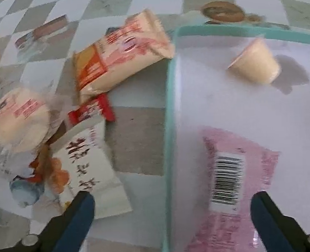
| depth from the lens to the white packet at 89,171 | 178mm. |
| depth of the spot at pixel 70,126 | 217mm. |
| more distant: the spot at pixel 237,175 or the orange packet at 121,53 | The orange packet at 121,53. |
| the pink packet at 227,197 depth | 136mm. |
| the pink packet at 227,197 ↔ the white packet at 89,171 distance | 110mm. |
